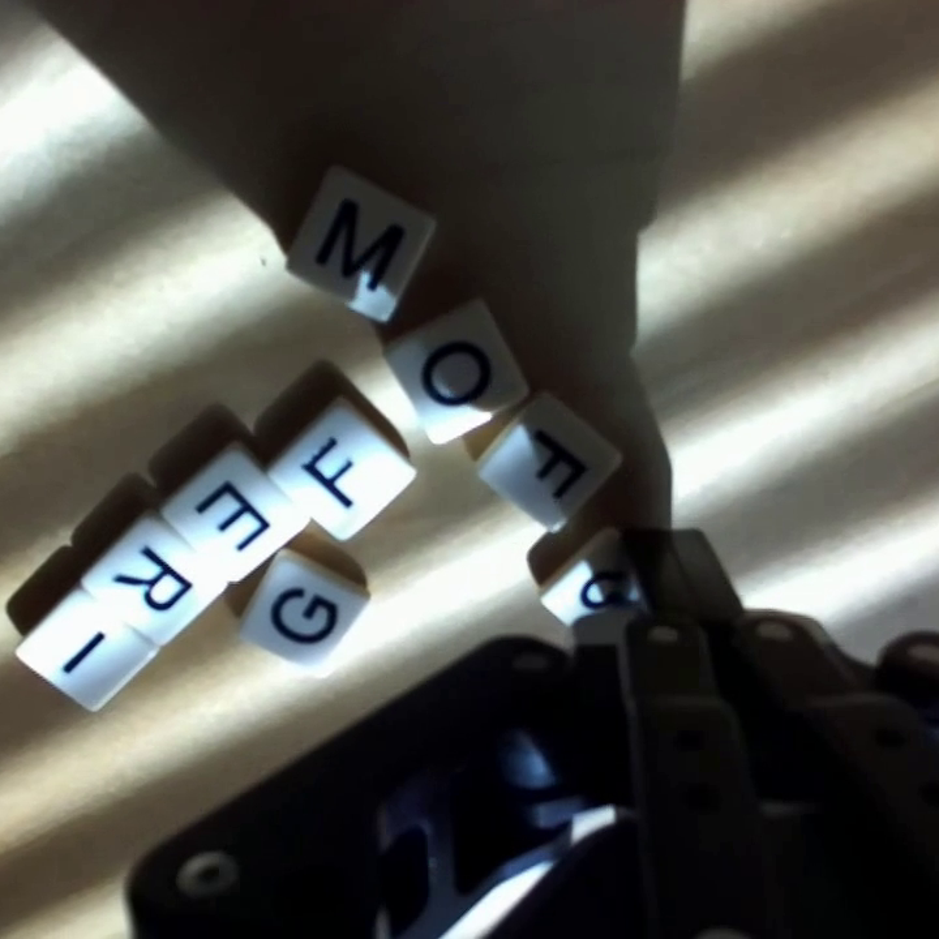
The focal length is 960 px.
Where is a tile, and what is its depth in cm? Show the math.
Pixel: (453, 363)
Edge pixels: (431, 322), (484, 421)
Span in pixels = √((484 − 431)² + (421 − 322)²) = 112 px
True span ≈ 1.9 cm
Distance = focal length × true span / span in pixels = 960 × 1.9 / 112 = 16.3 cm
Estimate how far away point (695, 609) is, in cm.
13.8
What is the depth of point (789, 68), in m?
0.149
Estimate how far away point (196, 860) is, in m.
0.088
